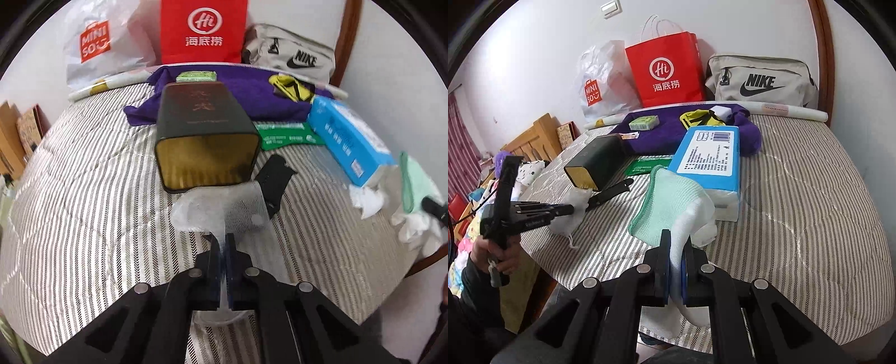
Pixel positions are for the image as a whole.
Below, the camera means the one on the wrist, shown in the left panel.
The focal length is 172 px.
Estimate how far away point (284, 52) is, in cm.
34.9
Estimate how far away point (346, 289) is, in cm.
11.2
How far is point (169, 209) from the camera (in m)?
0.14
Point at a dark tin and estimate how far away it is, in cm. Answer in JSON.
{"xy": [203, 132], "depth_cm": 11.0}
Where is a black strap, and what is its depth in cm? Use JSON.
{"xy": [276, 179], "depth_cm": 17.5}
